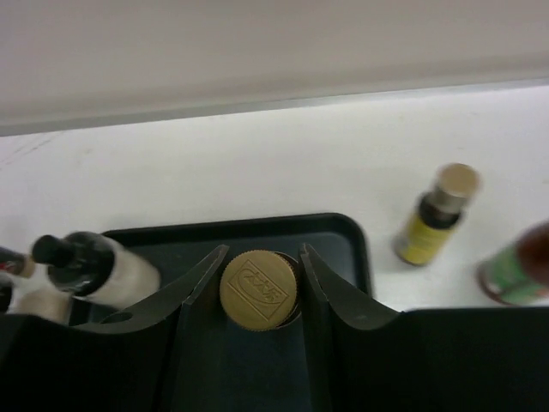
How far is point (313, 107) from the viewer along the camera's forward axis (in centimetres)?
47.6

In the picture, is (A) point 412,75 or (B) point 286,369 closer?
(B) point 286,369

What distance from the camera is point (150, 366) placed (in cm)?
5.8

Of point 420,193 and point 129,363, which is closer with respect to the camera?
point 129,363

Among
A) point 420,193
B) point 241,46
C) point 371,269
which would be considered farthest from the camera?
point 241,46

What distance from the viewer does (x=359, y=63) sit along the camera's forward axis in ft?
1.467

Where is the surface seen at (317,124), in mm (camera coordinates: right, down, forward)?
(57, -115, 463)

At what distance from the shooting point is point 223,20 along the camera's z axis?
0.386 m

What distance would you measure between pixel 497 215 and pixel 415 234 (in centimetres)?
14.1

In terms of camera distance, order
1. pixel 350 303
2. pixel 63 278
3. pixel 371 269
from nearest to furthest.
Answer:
pixel 350 303 → pixel 63 278 → pixel 371 269

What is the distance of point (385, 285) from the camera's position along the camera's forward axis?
35.8 cm

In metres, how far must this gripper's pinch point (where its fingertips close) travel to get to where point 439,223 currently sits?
0.179

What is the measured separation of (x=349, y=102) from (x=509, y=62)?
20.6 cm

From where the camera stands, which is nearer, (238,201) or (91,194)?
(238,201)

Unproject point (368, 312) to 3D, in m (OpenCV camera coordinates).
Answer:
(0.021, 0.023, 0.075)

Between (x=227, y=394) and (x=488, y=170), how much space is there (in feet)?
1.259

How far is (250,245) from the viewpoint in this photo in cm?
40.2

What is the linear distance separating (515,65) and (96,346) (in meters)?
0.555

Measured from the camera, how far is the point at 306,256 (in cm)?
12.5

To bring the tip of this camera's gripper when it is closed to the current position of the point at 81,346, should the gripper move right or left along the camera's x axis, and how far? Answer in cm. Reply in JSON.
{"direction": "left", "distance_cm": 2.0}

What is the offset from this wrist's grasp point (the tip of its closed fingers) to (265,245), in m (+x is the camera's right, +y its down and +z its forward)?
(-0.007, 0.023, 0.250)

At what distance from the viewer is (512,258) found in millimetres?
275

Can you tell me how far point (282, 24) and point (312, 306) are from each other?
383mm

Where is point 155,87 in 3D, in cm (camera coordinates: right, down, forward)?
(-17.7, -17.8, 49.5)

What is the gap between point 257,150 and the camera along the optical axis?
1.510 ft

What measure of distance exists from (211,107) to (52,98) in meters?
0.247

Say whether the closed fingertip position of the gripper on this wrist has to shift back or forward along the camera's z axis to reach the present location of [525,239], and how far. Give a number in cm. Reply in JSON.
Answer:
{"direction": "forward", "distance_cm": 11.4}
